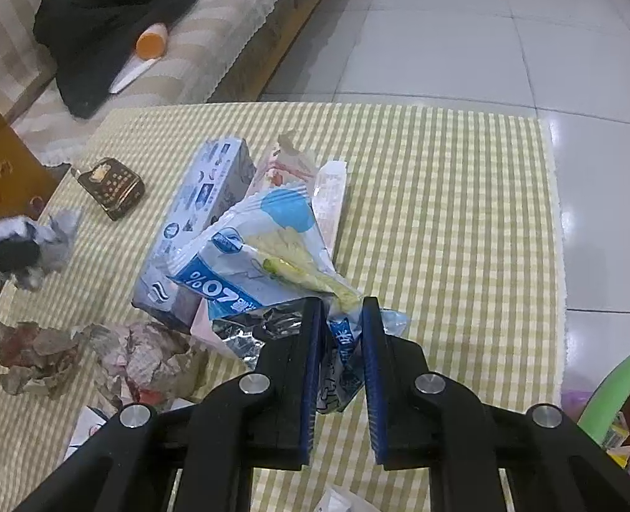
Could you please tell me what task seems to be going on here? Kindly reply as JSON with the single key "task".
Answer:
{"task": "picking up litter from a table"}
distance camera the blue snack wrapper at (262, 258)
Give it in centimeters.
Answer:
Close to 12.3 centimeters.
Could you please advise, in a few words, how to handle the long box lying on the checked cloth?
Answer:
Grip its sides gently, avoid crushing
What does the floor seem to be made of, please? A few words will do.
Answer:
Glossy, light-coloured tiles
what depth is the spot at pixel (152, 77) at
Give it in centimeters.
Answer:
Somewhere near 59.8 centimeters.
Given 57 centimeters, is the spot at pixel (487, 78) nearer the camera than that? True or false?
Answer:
False.
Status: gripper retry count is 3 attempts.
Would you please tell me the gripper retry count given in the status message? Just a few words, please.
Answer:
3 attempts
